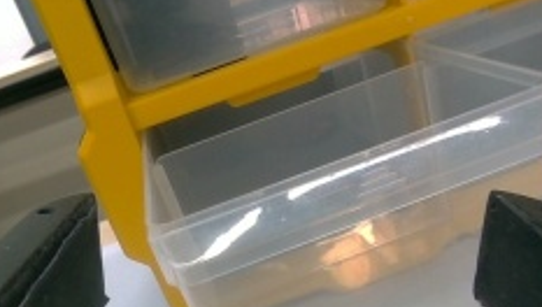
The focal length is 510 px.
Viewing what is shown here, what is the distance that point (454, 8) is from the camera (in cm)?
21.8

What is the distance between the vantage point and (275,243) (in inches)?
5.06

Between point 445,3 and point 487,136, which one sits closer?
point 487,136

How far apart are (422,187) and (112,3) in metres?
0.14

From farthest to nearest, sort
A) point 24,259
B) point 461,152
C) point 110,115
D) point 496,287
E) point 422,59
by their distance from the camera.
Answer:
point 422,59
point 110,115
point 461,152
point 496,287
point 24,259

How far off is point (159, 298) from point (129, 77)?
0.14 metres

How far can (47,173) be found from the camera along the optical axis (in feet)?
4.54

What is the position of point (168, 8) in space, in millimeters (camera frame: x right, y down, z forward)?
(-41, -57, 201)

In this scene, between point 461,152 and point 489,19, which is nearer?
point 461,152

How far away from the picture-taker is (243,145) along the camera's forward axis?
0.21 meters

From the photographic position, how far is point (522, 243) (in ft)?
0.29

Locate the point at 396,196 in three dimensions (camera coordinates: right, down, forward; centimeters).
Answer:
(3.2, 1.1, 13.2)

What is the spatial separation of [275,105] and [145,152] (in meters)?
0.06

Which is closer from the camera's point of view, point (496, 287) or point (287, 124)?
point (496, 287)

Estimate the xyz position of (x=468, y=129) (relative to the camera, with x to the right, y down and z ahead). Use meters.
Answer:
(0.050, -0.006, 0.133)

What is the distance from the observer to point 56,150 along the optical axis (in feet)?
4.51

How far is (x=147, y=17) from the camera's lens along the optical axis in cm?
19.9

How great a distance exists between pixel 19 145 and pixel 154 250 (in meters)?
1.38

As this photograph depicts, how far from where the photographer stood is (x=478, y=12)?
0.728 ft

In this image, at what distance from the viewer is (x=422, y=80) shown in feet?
0.70

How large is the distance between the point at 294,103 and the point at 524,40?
0.11 m

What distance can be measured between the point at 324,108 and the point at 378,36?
37 millimetres

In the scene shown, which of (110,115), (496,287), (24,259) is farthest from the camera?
(110,115)
